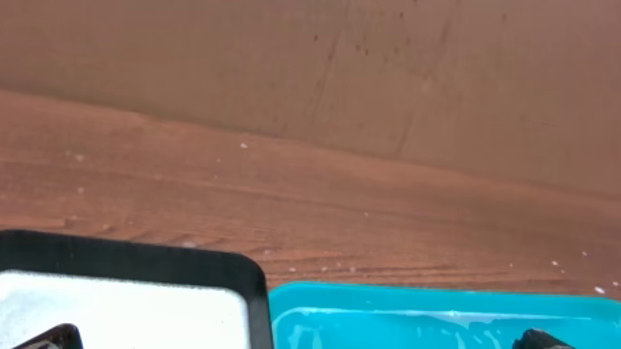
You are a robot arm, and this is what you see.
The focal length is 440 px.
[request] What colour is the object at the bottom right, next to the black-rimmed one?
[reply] It is bright turquoise blue.
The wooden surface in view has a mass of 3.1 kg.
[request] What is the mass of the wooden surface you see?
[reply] 3.1 kg
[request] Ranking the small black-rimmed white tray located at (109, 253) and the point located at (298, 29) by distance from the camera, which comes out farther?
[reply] The point located at (298, 29) is further away.
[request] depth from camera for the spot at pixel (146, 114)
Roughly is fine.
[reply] That's 58cm.
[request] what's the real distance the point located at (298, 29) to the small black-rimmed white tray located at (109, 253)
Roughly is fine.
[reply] The distance is about 38cm.
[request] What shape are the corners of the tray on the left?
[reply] The visible corner is rounded.
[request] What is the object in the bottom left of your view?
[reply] It is a white tray with a black rim.
